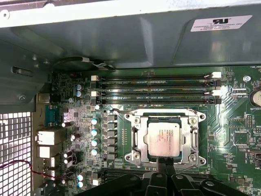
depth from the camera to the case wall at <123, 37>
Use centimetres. 12.0 cm
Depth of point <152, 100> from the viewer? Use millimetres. 210 mm
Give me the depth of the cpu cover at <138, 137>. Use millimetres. 205 mm
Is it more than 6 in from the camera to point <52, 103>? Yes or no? yes
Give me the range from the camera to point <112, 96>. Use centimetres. 21.8 cm
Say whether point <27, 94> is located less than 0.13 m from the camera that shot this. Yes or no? no
